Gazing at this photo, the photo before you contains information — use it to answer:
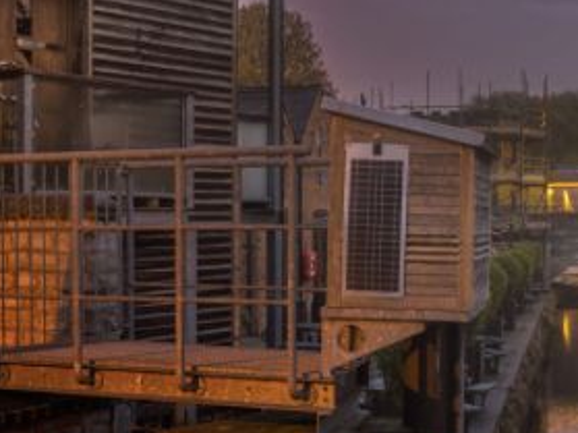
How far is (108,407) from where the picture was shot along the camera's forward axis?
27.5 feet

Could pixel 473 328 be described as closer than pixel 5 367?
No

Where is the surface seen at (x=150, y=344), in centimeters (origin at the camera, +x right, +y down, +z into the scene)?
(-89, 83, 769)

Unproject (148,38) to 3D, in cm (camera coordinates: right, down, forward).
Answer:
(-143, -184, 1188)

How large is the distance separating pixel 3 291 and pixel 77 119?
2903mm

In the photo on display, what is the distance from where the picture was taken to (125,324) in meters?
8.99

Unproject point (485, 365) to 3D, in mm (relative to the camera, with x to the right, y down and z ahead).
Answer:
(3641, 2757, 20979)

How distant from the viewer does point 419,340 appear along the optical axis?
7.52 meters

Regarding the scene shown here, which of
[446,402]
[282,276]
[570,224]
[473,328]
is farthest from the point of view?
[570,224]

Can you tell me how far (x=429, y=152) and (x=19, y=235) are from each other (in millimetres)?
2667

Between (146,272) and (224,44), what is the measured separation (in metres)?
3.63

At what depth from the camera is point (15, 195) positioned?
7.57 m

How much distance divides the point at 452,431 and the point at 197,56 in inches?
236

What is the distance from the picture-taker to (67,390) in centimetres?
708

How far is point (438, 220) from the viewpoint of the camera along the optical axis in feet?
20.9

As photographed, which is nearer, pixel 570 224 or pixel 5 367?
pixel 5 367

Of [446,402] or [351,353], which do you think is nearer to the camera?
[351,353]

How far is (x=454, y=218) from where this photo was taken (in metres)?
6.35

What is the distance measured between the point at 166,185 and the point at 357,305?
4587 mm

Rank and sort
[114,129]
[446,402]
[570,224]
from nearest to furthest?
1. [446,402]
2. [114,129]
3. [570,224]

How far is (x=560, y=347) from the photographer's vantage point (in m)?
34.8

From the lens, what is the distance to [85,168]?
9.80 m

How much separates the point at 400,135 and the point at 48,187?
4.26 m
